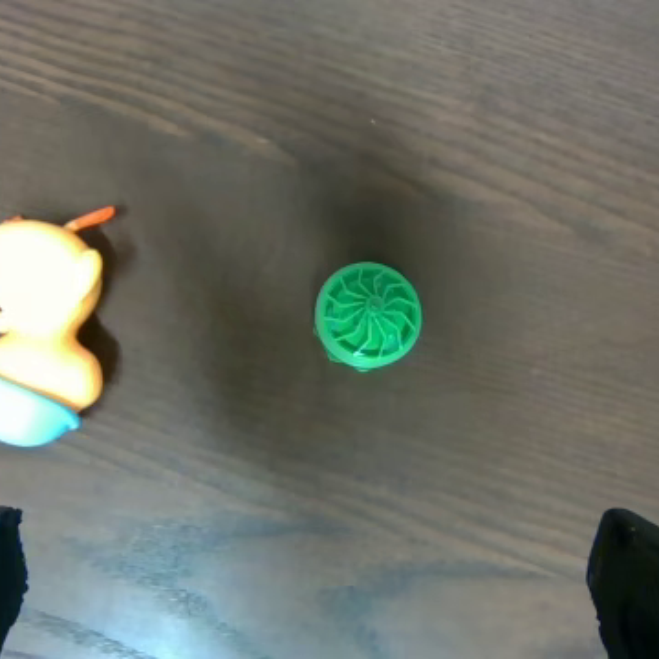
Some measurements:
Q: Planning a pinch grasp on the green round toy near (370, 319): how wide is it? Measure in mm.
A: About 51 mm
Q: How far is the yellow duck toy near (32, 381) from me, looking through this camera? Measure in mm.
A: About 250 mm
